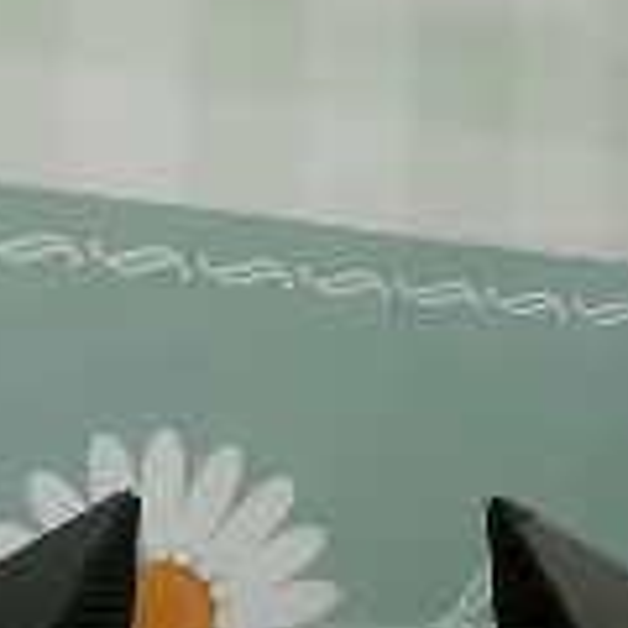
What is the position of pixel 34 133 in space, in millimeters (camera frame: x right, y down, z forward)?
(-85, -55, 387)

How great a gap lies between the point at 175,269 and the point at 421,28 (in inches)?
4.82

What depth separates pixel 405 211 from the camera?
428 mm

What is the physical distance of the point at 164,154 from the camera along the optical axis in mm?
400

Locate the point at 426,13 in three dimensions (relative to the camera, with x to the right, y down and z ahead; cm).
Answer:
(3.9, -10.4, 43.7)

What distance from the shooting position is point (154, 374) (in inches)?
15.49

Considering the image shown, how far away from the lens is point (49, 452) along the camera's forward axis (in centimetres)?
38.0

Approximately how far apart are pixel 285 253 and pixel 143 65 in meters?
0.075

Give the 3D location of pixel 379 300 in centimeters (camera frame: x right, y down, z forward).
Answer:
(2.2, -0.4, 42.2)

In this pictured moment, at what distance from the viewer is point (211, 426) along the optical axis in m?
0.398

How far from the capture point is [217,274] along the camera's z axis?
40.3 centimetres

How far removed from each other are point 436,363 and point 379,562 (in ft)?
0.229

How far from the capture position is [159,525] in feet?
1.277

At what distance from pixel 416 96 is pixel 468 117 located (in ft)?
0.068

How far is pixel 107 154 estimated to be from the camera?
1.292 ft

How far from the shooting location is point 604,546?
0.444 metres

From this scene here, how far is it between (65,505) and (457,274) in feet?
0.502

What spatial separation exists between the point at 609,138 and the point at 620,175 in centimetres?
1.4
